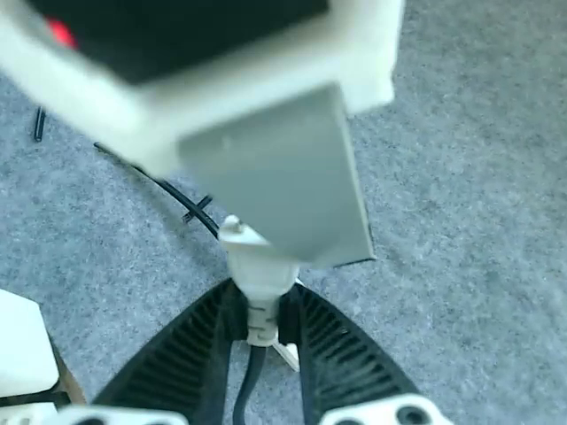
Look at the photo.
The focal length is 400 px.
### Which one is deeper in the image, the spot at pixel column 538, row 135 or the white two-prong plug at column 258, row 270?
the spot at pixel column 538, row 135

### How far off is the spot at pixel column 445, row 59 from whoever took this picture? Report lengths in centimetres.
about 28.5 cm

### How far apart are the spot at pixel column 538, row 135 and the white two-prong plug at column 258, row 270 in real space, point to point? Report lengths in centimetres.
about 23.5 cm

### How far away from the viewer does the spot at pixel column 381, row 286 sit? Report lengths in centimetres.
about 21.6 cm

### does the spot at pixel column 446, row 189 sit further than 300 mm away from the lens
no

